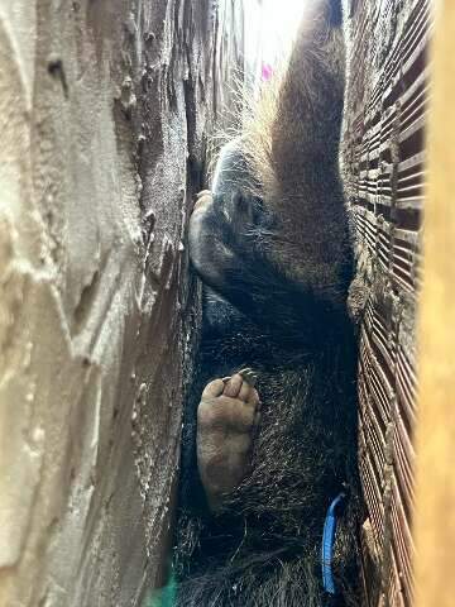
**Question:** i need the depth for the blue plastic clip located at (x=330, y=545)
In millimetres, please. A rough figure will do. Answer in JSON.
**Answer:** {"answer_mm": 755}

